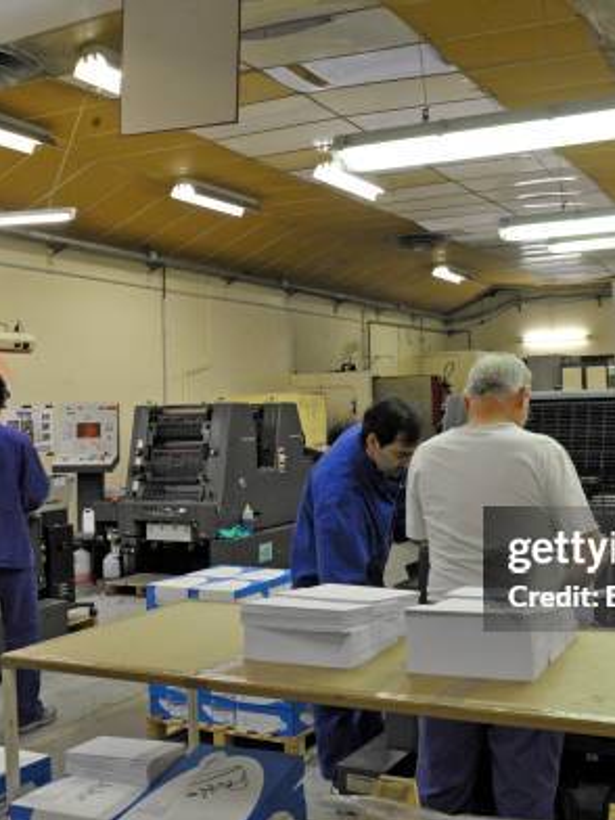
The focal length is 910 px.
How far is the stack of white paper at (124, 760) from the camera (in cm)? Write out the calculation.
Opposite edges: (64, 752), (172, 766)
Physical size ≈ 27.1 cm
Size in the image = √((172 − 64)² + (766 − 752)²) = 109 px
Distance = focal length × physical size ÷ size in the image = 910 × 27.1 ÷ 109 = 226.2 cm
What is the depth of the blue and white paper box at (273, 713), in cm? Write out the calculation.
Opposite edges: (234, 712), (312, 721)
Physical size ≈ 31.0 cm
Size in the image = √((312 − 234)² + (721 − 712)²) = 79 px
Distance = focal length × physical size ÷ size in the image = 910 × 31.0 ÷ 79 = 357.1 cm
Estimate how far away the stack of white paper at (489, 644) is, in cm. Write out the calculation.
Opposite edges: (405, 623), (574, 638)
Physical size ≈ 32.8 cm
Size in the image = √((574 − 405)² + (638 − 623)²) = 170 px
Distance = focal length × physical size ÷ size in the image = 910 × 32.8 ÷ 170 = 175.6 cm
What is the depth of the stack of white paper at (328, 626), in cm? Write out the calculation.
Opposite edges: (241, 626), (404, 626)
Physical size ≈ 34.2 cm
Size in the image = 404 − 241 = 163 px
Distance = focal length × physical size ÷ size in the image = 910 × 34.2 ÷ 163 = 190.9 cm
